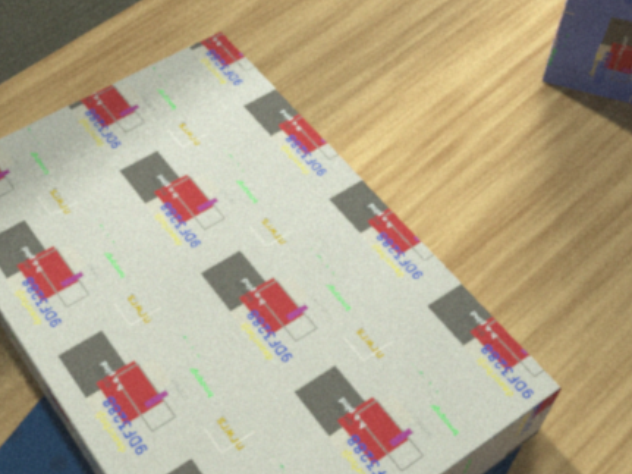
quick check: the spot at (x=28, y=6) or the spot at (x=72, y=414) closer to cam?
The spot at (x=72, y=414)
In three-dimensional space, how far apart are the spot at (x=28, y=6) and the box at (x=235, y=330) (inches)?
Around 20.2 inches
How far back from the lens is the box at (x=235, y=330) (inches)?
Around 17.9 inches
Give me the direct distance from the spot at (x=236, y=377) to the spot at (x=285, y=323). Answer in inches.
Around 1.4 inches
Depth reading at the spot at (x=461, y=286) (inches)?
Around 18.6 inches
